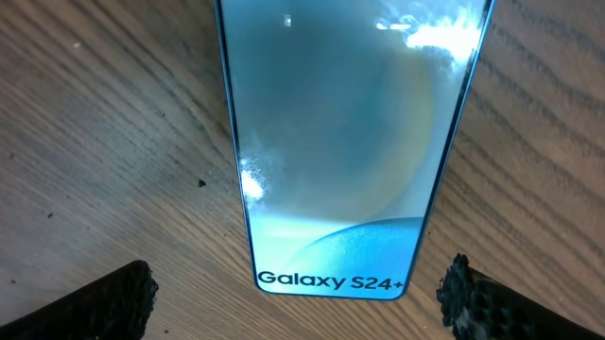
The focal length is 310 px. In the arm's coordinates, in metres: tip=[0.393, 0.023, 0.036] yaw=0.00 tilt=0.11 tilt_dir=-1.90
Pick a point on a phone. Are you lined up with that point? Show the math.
Phone: at (350, 70)
Where the gripper would land: (304, 211)
Error right in the image ~ 0.013 m
Error up in the image ~ 0.056 m
Image right, in the arm's axes = (cos(yaw), sin(yaw)) = (cos(0.00), sin(0.00)) = (1.000, 0.000)
Image up, in the arm's axes = (-sin(yaw), cos(yaw)) = (0.000, 1.000)
Move = error right * image right + error up * image up = 0.013 * (1.000, 0.000) + 0.056 * (0.000, 1.000) = (0.013, 0.056) m
New position = tip + move = (0.393, 0.023) + (0.013, 0.056) = (0.406, 0.079) m
Distance to move = sqrt(0.013**2 + 0.056**2) = 0.057 m
Lined up (within 0.02 m)? 0.057 >= 0.02, so no
